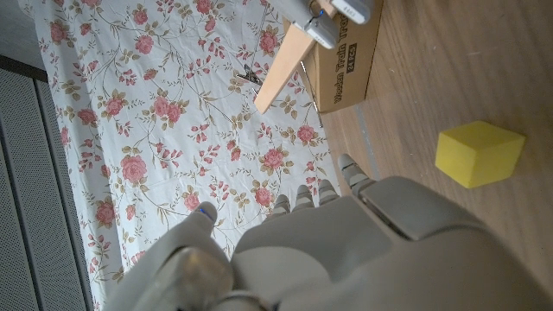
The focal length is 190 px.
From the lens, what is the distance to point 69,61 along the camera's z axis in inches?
26.18

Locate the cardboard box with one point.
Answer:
(350,60)

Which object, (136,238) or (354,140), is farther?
(136,238)

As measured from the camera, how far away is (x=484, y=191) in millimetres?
137

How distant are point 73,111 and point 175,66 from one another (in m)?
0.37

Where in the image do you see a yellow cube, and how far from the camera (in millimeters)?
(479, 154), 107 millimeters

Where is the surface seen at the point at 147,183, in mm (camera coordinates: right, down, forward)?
(-396, 68, 609)

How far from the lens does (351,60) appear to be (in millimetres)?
223

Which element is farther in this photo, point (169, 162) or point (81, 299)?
point (81, 299)

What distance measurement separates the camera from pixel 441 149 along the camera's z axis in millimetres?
131

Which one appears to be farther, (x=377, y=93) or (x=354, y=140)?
(x=354, y=140)

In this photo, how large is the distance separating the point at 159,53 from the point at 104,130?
0.988 feet

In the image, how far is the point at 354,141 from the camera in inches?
13.85

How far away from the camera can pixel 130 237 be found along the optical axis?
601 mm

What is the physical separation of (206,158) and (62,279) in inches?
49.83

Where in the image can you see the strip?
(284,69)

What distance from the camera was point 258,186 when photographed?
1.912 feet

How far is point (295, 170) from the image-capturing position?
1.888ft

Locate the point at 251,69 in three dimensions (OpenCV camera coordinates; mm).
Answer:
(-64, -261, 602)

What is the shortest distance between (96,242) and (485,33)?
0.89 m
